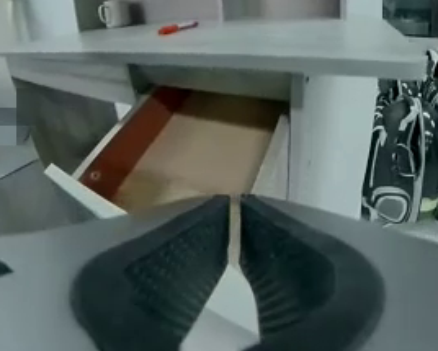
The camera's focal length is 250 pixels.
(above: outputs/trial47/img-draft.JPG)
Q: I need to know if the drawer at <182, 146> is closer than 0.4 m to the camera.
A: Yes.
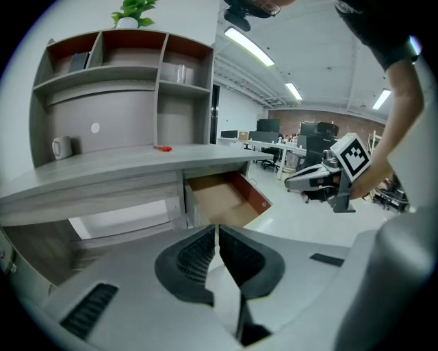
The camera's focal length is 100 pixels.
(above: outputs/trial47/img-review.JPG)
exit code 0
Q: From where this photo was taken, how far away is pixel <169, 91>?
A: 0.386 m.
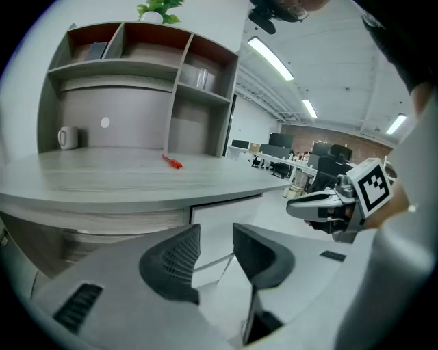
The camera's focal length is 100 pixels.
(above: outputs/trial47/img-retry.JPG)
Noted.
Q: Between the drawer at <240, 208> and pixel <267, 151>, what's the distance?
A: 2.472 m.
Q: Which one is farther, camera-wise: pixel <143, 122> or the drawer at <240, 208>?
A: Pixel <143, 122>.
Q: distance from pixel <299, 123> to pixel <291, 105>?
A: 1.358 m.
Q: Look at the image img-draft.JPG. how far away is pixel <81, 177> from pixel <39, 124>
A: 0.677 m.
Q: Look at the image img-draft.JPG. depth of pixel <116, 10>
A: 0.639 m.
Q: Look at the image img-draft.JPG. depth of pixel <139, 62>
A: 0.200 m.
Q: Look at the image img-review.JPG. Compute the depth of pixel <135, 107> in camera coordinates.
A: 0.356 m.
